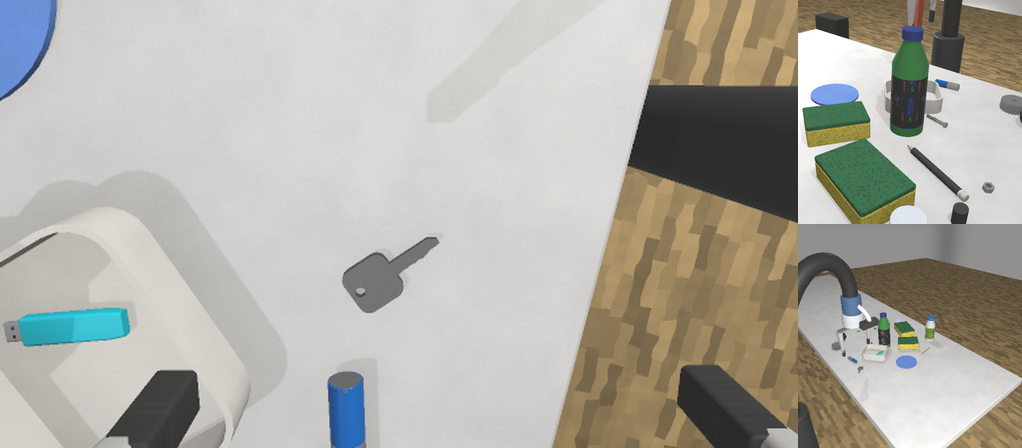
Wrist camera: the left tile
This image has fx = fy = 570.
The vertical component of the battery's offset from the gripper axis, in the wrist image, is 7.4 cm down.
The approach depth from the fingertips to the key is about 10.1 cm.
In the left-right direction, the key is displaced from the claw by 1.5 cm to the left.
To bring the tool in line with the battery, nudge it left.
